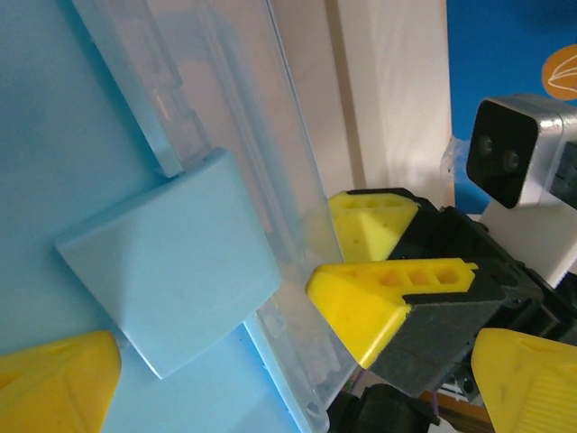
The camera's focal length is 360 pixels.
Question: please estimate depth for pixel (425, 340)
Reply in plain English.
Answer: Somewhere near 13.1 centimetres.

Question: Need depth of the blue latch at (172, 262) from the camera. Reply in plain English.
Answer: About 9.3 centimetres from the camera.

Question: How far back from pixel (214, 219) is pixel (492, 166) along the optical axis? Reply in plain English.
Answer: Looks like 6.6 centimetres.

